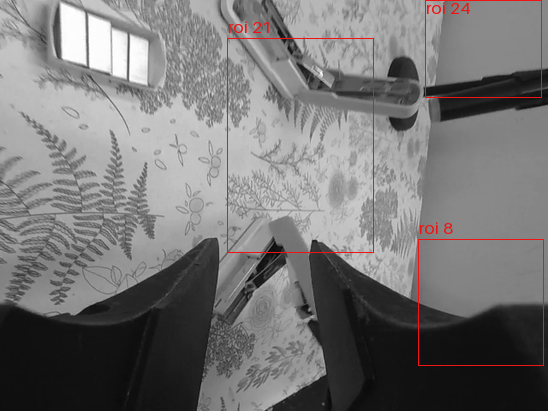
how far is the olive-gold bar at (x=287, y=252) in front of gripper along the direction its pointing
~2.2 inches
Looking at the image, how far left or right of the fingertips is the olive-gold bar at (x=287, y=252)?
0.6 inches right
